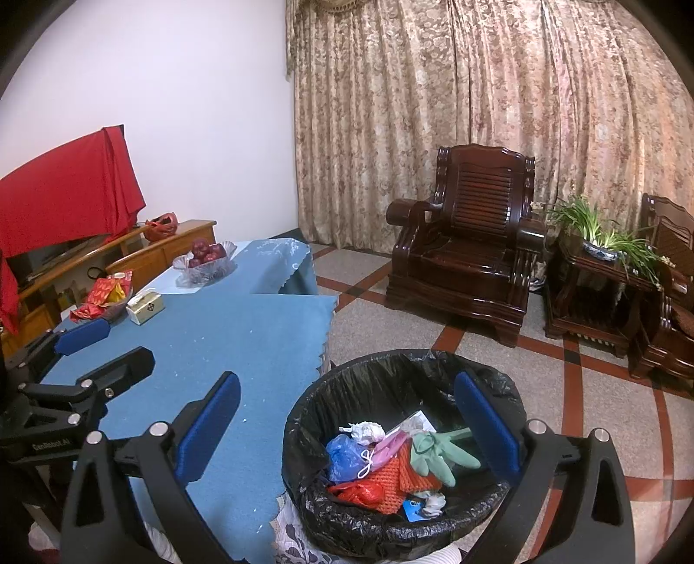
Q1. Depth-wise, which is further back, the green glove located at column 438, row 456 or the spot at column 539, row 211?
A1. spot at column 539, row 211

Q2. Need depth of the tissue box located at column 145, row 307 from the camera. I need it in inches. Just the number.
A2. 26

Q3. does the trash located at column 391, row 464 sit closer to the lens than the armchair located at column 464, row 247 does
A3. yes

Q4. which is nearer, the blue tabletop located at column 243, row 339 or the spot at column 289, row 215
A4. blue tabletop located at column 243, row 339

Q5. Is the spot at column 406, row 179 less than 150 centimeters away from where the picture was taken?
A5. no

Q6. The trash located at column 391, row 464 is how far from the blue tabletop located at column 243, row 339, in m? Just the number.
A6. 0.42

